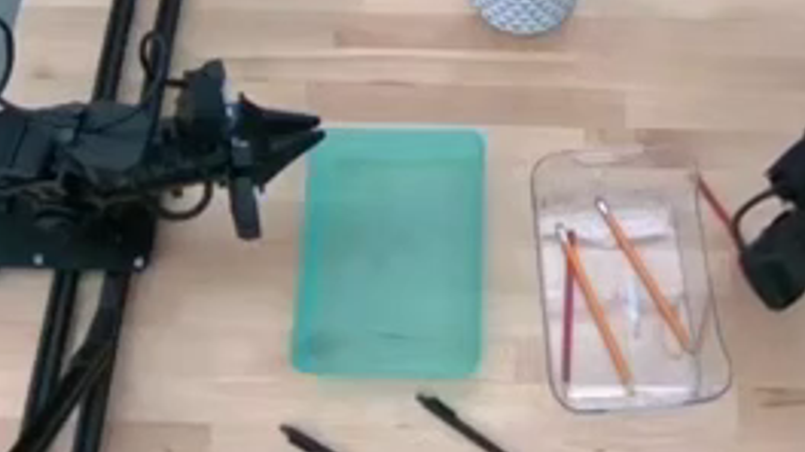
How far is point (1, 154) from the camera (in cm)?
83.5
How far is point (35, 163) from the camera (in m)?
0.83
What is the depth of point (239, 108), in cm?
91.8
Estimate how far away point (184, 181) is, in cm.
87.5
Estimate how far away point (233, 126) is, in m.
0.91
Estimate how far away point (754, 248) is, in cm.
88.4
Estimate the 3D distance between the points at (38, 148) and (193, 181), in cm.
13.2
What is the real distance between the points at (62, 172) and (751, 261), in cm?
60.5
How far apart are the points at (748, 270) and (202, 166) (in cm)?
50.3
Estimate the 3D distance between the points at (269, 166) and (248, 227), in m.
0.08
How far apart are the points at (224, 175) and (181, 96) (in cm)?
8.3
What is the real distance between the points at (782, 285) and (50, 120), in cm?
66.6
